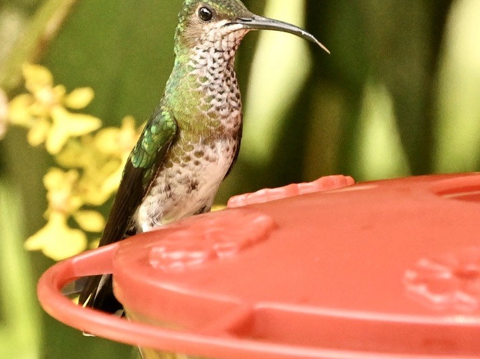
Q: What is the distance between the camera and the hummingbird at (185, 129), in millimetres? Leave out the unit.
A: 273
